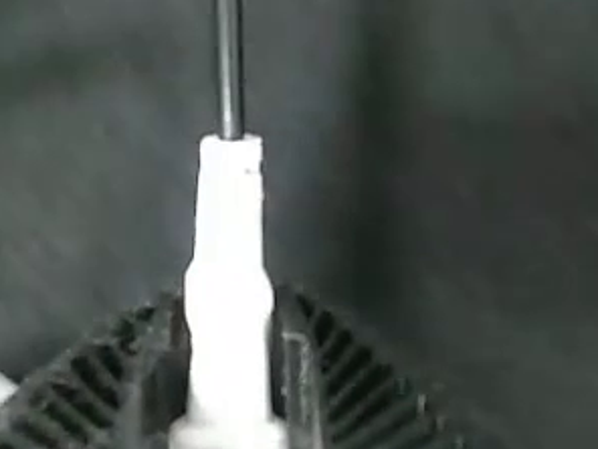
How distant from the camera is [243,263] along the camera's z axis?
12.5cm

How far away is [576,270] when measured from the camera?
142 mm

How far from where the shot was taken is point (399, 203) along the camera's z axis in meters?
0.14

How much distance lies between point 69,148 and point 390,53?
5.2 cm

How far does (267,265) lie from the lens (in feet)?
0.48

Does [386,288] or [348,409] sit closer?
[348,409]

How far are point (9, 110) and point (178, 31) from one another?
1.18 inches

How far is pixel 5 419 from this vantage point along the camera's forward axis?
0.336ft

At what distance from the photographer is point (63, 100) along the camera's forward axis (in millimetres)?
142

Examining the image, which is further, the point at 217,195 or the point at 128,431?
the point at 217,195

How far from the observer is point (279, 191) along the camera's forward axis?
143 millimetres

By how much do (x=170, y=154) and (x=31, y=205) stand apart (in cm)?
2.4

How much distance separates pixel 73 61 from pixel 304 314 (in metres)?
0.05

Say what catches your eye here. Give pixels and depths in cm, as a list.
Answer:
- white plug (229, 231): 12.5 cm

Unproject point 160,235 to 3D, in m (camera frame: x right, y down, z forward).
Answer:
(-0.022, 0.002, 0.145)

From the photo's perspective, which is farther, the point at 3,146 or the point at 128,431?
the point at 3,146

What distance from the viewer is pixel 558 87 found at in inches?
5.38

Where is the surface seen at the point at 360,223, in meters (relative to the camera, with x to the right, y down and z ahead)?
(0.010, 0.000, 0.143)
